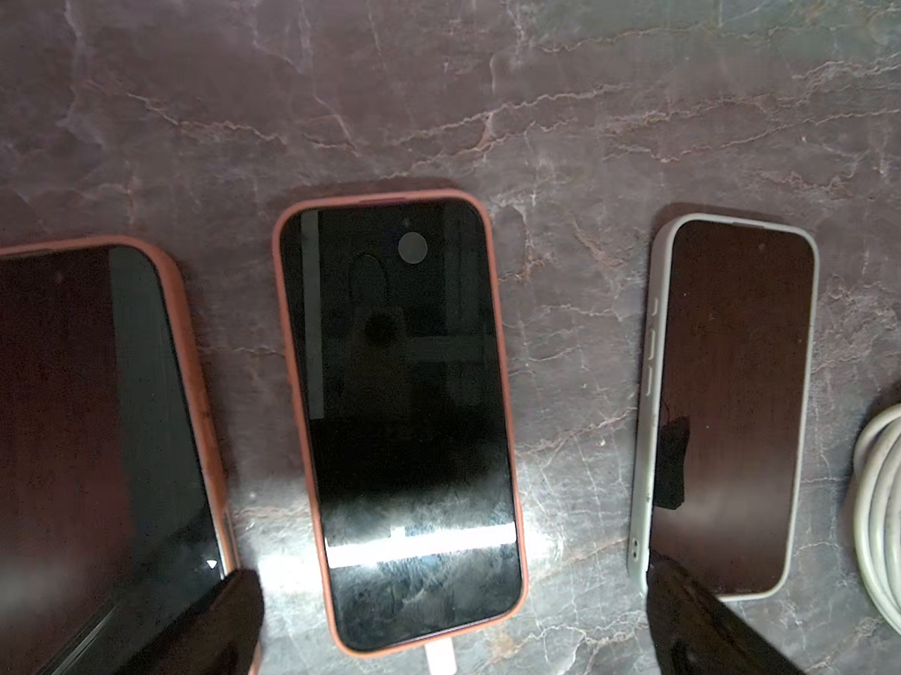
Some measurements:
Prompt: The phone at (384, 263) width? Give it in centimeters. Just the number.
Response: 7.5

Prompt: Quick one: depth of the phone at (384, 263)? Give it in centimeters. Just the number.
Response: 14.2

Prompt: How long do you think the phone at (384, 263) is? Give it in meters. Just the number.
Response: 0.152

